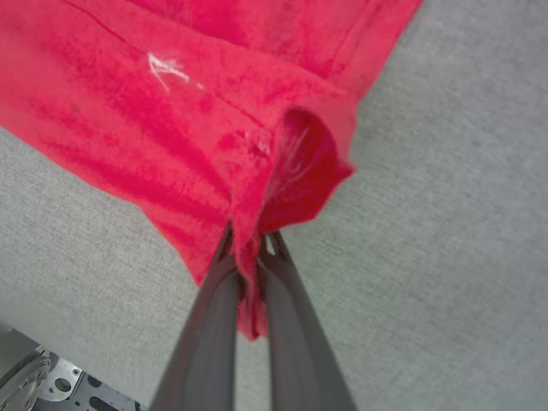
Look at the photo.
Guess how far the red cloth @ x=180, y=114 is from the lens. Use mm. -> 116 mm.
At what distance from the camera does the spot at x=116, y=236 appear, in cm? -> 13.2 cm.
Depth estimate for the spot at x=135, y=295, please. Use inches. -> 5.5 in.
